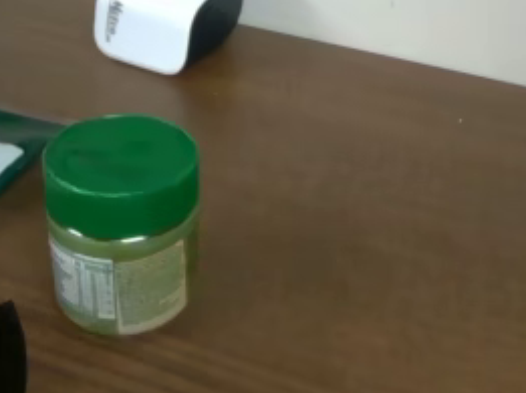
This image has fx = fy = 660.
Which way should the smooth green lid slide to get closer to the centre of the photo, right or left?

Right

If you covered the half of the photo that doesn't show the smooth green lid, which half would stay visible, right or left?

Left

